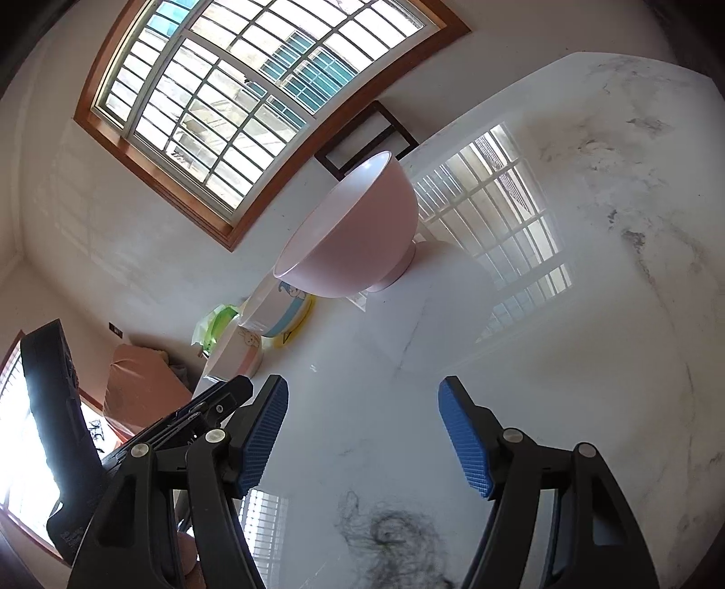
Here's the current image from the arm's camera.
For this image, determine the depth of pixel [230, 226].
Answer: 52.4 inches.
Say the depth of pixel [167, 264].
Answer: I'd estimate 55.6 inches.
Is pixel [309, 356] nearer to the camera than pixel [305, 210], or the other way round?
Answer: That's pixel [309, 356].
What's the distance from my viewpoint to pixel [234, 265]?
Answer: About 55.2 inches.
Tell me which of pixel [368, 178] and pixel [237, 427] sits nearer to the lens.
Answer: pixel [237, 427]
Distance from pixel [305, 210] to pixel [309, 356]?
Answer: roughly 40.6 inches
